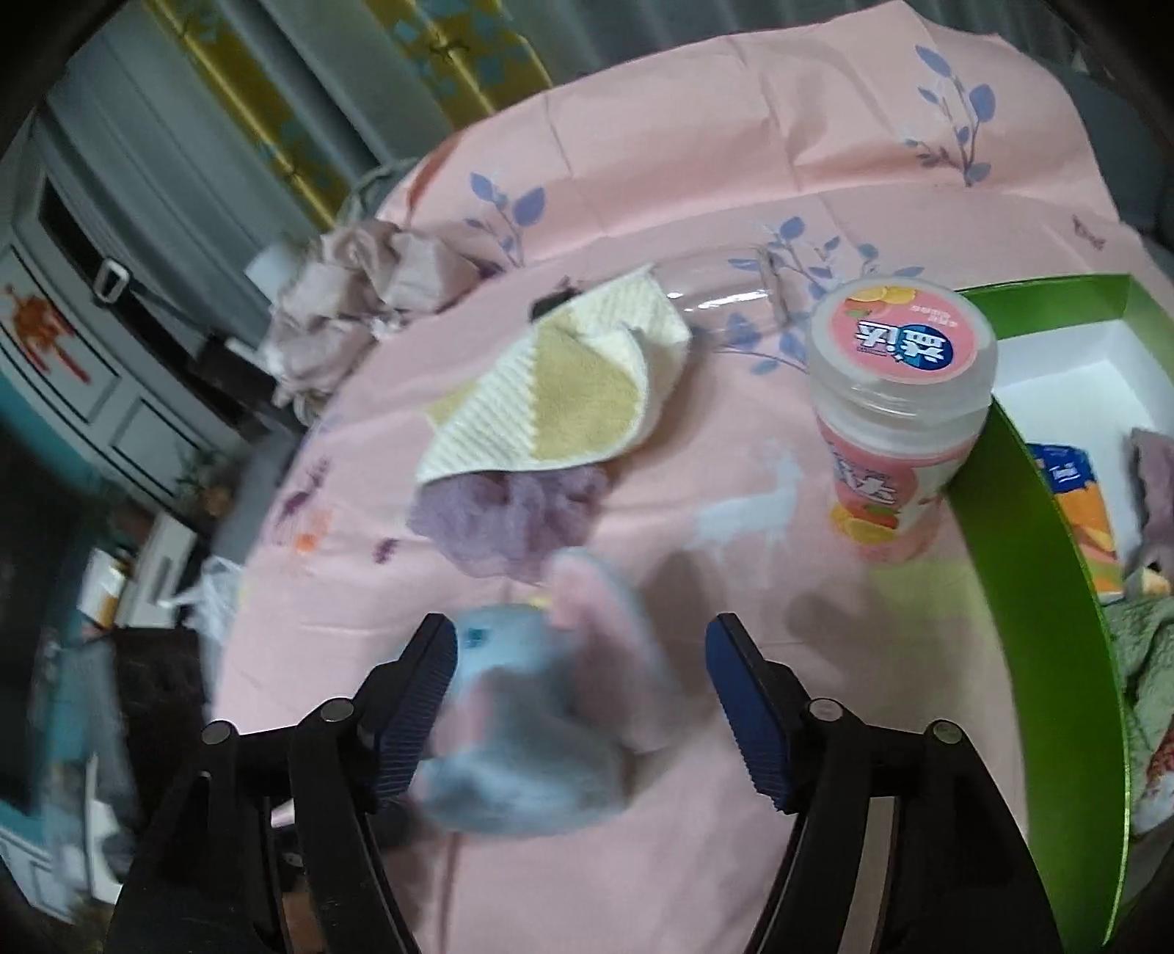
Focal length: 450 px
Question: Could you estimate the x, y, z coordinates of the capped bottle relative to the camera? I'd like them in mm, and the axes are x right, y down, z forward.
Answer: [82, -21, 97]

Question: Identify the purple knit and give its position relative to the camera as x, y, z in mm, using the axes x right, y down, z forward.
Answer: [-32, 6, 209]

